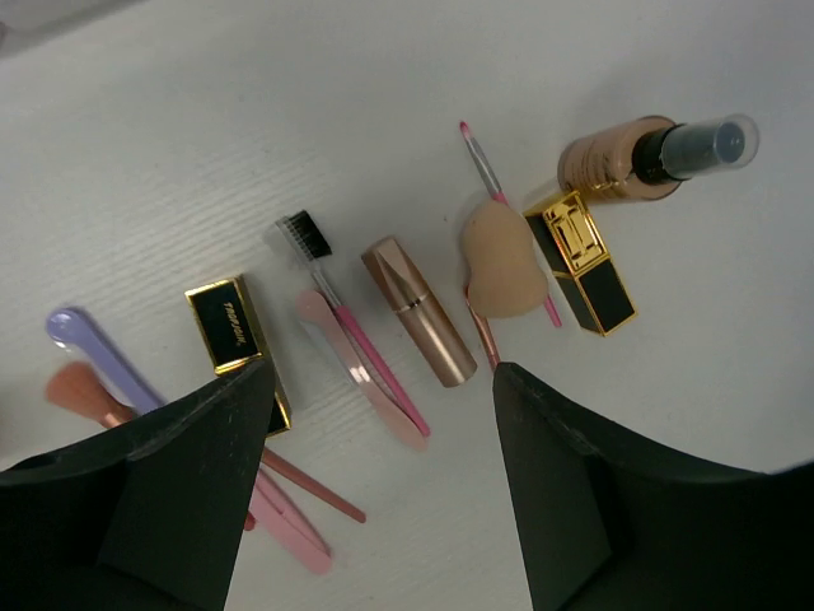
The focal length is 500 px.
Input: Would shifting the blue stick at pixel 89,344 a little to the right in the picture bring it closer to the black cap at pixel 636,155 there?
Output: yes
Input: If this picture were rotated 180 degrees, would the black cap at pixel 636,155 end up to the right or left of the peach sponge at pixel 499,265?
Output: left
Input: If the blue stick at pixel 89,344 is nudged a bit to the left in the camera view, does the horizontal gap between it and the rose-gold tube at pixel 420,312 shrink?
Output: no
